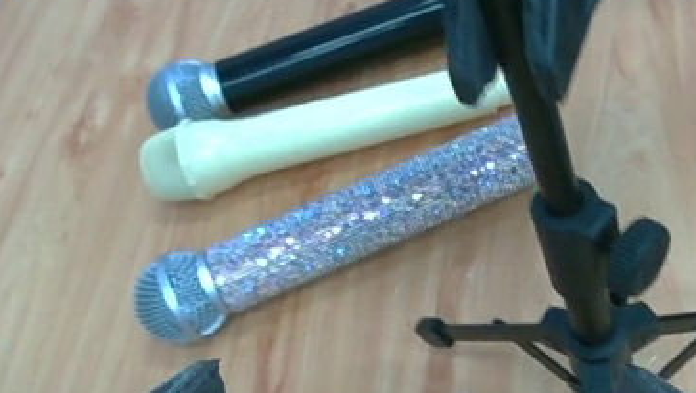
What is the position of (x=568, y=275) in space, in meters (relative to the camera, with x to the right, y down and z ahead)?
(0.063, 0.022, 0.229)

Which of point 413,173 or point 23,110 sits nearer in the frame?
point 413,173

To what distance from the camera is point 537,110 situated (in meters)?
0.192

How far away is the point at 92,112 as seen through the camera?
2.036ft

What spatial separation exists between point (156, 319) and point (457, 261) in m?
0.163

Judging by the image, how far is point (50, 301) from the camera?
529mm

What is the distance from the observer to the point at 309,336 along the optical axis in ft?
1.480

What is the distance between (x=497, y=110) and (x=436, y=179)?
8.0 centimetres

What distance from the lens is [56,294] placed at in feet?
1.745

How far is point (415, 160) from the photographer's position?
453mm

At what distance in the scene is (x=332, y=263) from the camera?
17.67 inches

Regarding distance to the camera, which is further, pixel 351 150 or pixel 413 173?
pixel 351 150

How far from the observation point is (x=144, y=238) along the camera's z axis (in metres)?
0.533

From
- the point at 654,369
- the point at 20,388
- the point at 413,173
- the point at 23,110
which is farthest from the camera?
the point at 23,110

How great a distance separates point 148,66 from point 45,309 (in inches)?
7.76

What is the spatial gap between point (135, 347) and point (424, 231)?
181mm

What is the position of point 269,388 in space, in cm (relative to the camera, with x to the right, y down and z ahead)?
(-4.1, 10.3, 44.1)

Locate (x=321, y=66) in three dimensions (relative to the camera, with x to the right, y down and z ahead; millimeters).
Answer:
(-15, -80, 529)

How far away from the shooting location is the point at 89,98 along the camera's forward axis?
629 mm

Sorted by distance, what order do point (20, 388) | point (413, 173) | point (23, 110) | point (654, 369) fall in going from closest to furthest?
point (654, 369) < point (413, 173) < point (20, 388) < point (23, 110)

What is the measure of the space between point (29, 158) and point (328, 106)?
9.61 inches

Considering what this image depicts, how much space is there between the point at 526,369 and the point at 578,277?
7.15 inches

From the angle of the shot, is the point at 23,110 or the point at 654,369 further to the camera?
the point at 23,110
